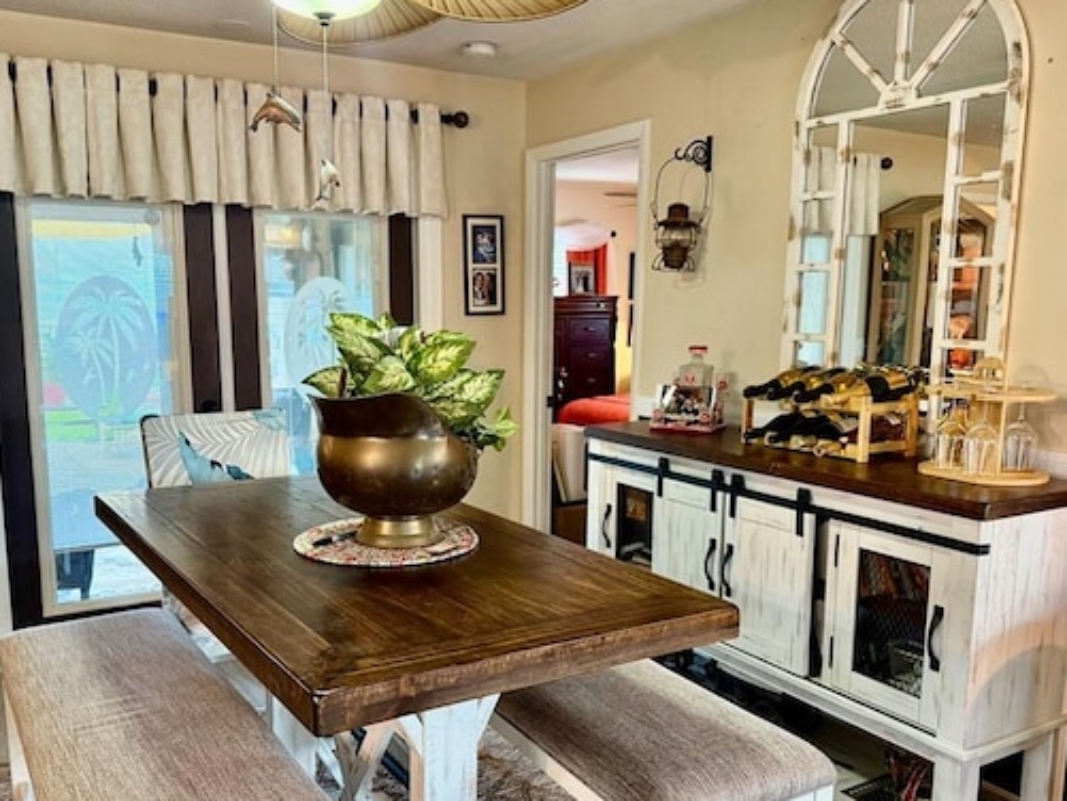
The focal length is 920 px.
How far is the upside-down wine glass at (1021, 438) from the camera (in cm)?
229.5
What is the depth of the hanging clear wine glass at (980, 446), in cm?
227.7
